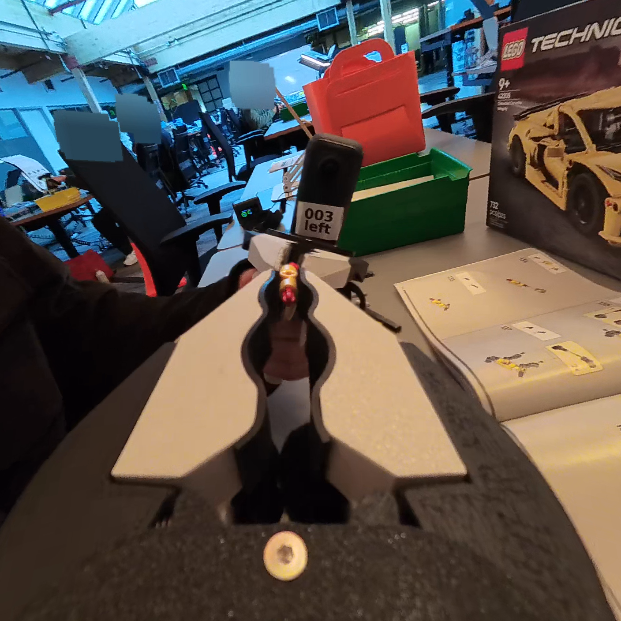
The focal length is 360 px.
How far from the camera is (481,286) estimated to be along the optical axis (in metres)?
0.46

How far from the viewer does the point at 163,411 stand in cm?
7.4

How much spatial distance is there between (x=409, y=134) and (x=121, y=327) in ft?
3.26

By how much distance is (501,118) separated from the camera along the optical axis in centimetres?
49.7

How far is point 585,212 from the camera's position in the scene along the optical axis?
16.48 inches

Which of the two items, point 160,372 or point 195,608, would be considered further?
point 160,372

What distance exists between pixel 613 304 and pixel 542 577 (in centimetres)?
39.7

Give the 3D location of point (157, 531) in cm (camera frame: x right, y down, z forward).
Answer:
(-2.3, 3.3, 5.2)

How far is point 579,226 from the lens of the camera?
1.414 feet

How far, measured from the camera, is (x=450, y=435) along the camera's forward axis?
0.07 m

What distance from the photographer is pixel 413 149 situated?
3.544 ft

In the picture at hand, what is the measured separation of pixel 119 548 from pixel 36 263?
38.3 centimetres

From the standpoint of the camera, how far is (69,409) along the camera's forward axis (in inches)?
14.19

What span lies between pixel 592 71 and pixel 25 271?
0.59 metres

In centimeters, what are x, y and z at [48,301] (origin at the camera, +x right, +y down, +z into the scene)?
(-26.0, -0.9, 33.5)

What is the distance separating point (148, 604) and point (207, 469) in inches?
0.85

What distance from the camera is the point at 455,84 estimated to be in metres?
3.88

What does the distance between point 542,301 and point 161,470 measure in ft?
1.46

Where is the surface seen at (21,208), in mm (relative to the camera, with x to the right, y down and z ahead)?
(-2909, -1023, 3393)
